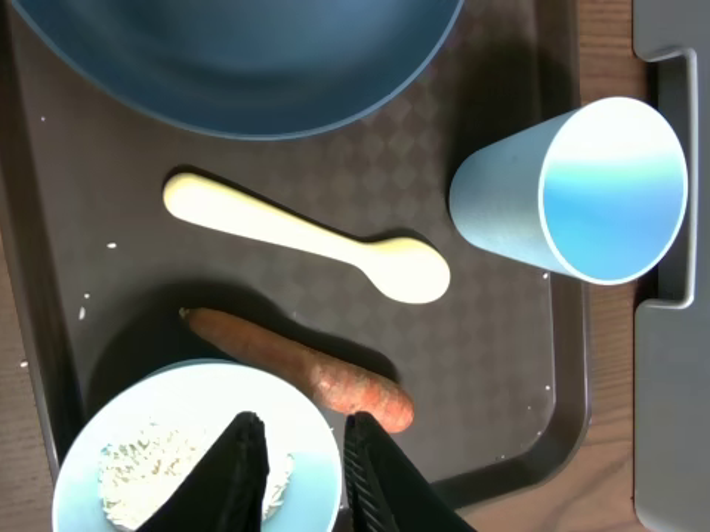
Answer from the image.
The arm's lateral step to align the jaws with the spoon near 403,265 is 6 centimeters right.
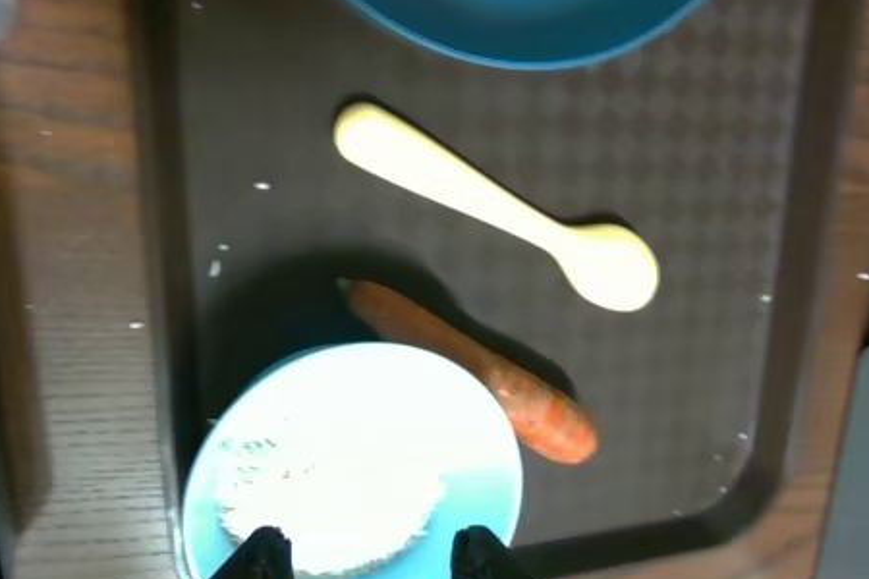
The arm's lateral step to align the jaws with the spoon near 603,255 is 10 centimeters right.
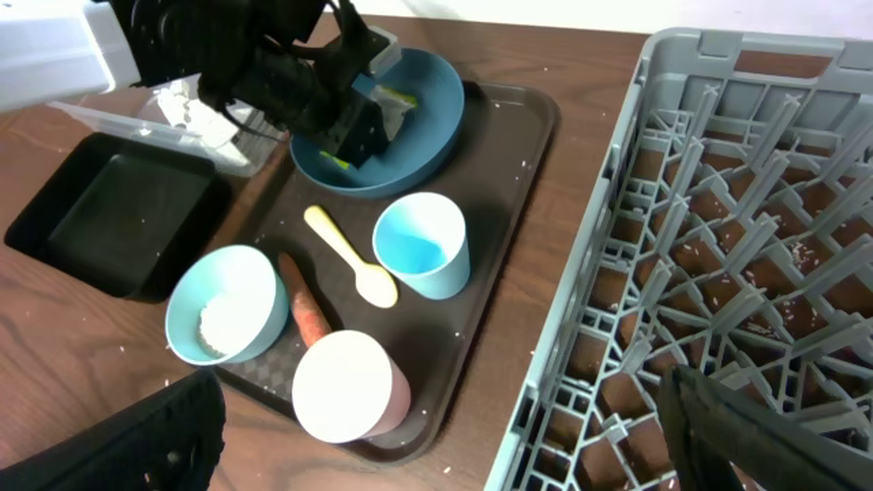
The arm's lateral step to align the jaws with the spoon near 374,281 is 6 centimeters left.
